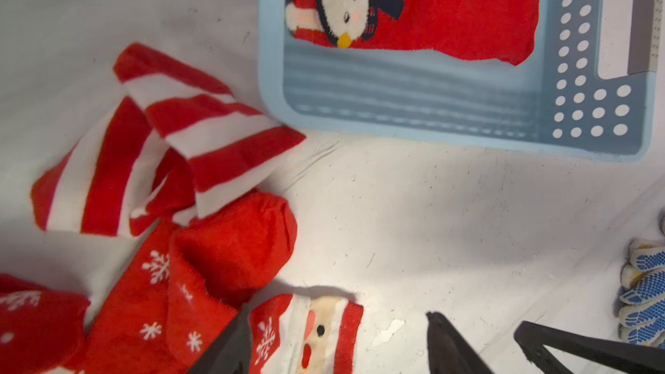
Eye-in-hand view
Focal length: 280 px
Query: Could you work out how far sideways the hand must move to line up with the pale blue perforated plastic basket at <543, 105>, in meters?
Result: Seen from the wrist camera, the pale blue perforated plastic basket at <543, 105> is offset from the fingertips by 0.206 m to the right.
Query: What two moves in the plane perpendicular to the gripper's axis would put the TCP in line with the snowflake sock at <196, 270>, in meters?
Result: The sideways and vertical offset from the gripper's axis to the snowflake sock at <196, 270> is 0.080 m to the left and 0.025 m down.
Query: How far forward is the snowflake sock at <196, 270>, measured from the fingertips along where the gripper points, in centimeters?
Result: Ignoring sideways offset, the snowflake sock at <196, 270> is ahead of the fingertips along the approach axis by 4.9 cm.
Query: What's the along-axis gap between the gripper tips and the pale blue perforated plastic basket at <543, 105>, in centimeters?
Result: Counting only the direction the gripper points, the pale blue perforated plastic basket at <543, 105> is ahead of the jaw tips by 22.1 cm.
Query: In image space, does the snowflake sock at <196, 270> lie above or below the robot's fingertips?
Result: In the picture, the snowflake sock at <196, 270> is above the robot's fingertips.
